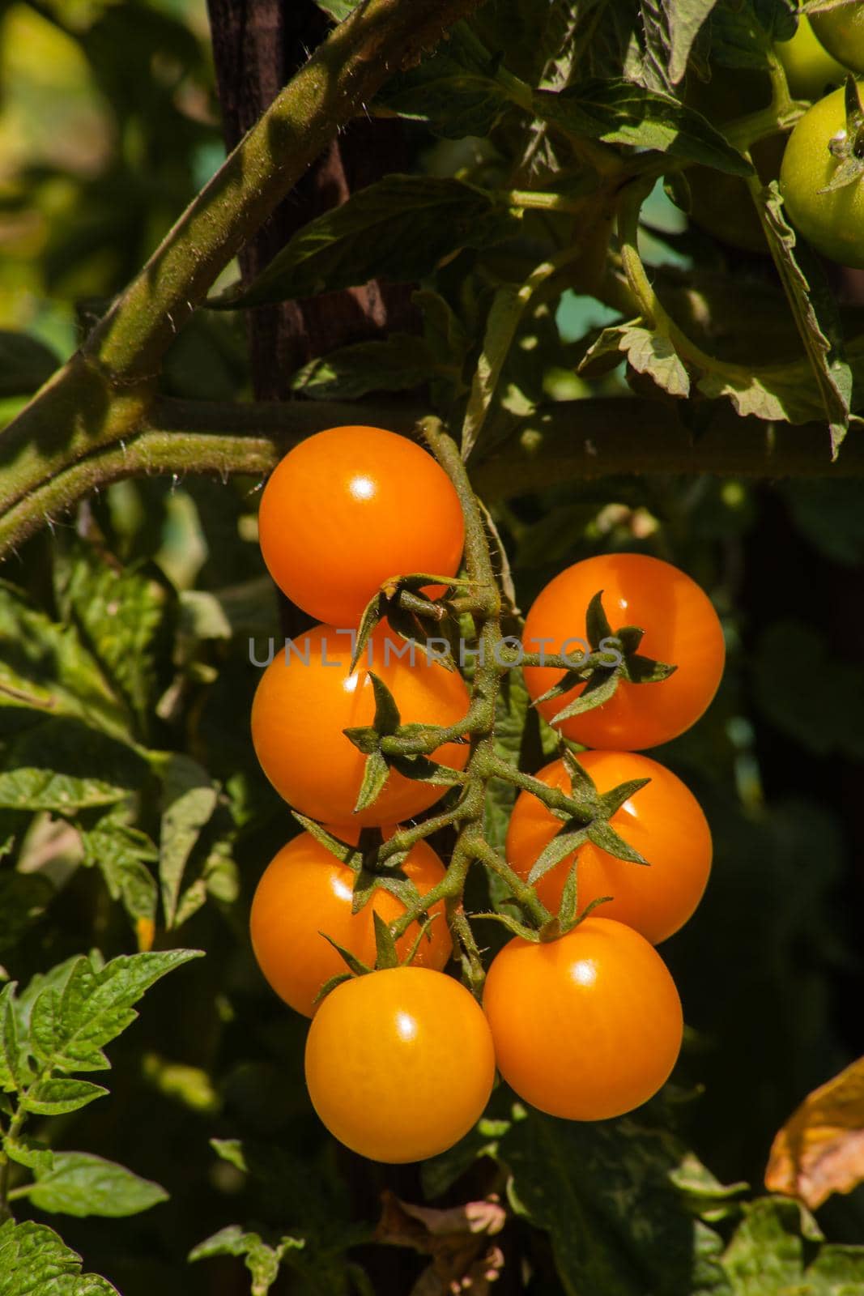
Measured from the camera, the spot at (x=140, y=449) is 0.285 meters away.
The distance from the camera to the orange tomato near (x=337, y=706) is 0.248 meters.
The camera sees the cluster of orange tomato near (x=531, y=991) at a depth of 0.242 meters.
The depth of the serrated green leaf near (x=380, y=239) is 0.276 meters.
The green unripe tomato near (x=809, y=64) is at a depth of 0.278 meters.
The spot at (x=558, y=64) appears at a camera distance of 0.266 meters.
The distance between the lens and the spot at (x=452, y=932) is 0.250 meters.
